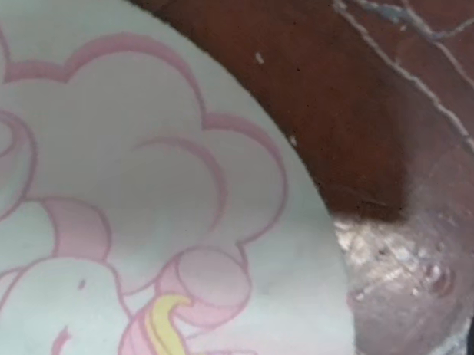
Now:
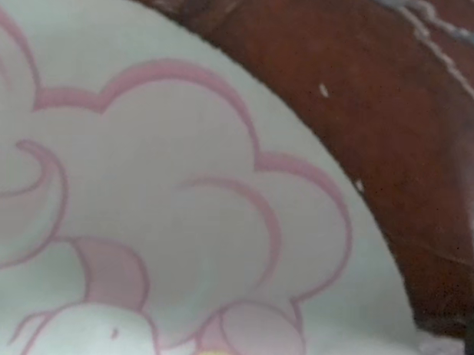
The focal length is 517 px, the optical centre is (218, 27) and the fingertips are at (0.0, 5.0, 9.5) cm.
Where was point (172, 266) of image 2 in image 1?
[131, 219]
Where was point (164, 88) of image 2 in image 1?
[121, 59]
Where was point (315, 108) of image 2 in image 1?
[252, 73]
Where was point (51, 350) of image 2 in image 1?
[23, 303]
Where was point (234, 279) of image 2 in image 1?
[187, 228]
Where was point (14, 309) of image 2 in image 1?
out of view
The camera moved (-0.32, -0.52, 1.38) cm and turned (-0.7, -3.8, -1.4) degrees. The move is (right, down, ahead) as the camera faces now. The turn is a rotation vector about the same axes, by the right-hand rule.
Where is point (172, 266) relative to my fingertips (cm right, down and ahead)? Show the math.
Same point in image 1: (131, 219)
Lens distortion: small
With the camera's turn undone = (131, 219) rotated by (0.7, 3.8, 1.4) degrees = (162, 208)
Parallax in y = 208 - 266 = -58 px
Pixels from centre = 208 - 27 = 181 px
Depth = (focal length * move down - pixels from centre * move ahead) / parallax = (517 * (-0.52) - 181 * 1.38) / (-58) = (-268.84 - 249.78) / (-58) = -518.62 / (-58) = 8.9 cm
Right of the camera ≈ -0.8 cm
Down from the camera ≈ 3.9 cm
Offset = (right, down, depth) - fingertips = (-0.8, 3.9, 8.9) - (0.0, 5.0, 9.5) = (-0.8, -1.1, -0.6) cm
If I closed now, would that point be between the fingertips? maybe
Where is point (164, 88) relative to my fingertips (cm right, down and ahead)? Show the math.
Same point in image 1: (121, 59)
Lens distortion: small
With the camera's turn undone = (121, 59) rotated by (0.7, 3.8, 1.4) degrees = (155, 50)
Parallax in y = 50 - 88 = -38 px
Pixels from centre = 50 - 27 = 23 px
Depth = (focal length * move down - pixels from centre * move ahead) / parallax = (517 * (-0.52) - 23 * 1.38) / (-38) = (-268.84 - 31.74) / (-38) = -300.58 / (-38) = 7.9 cm
Right of the camera = (x - centre x) * depth / focal length = (164 - 218) * 7.9 / 517 = -0.8 cm
Down from the camera = (y - centre y) * depth / focal length = (88 - 27) * 7.9 / 517 = 0.9 cm
Offset = (right, down, depth) - fingertips = (-0.8, 0.9, 7.9) - (0.0, 5.0, 9.5) = (-0.8, -4.1, -1.6) cm
If I closed now, would that point be between the fingertips? no
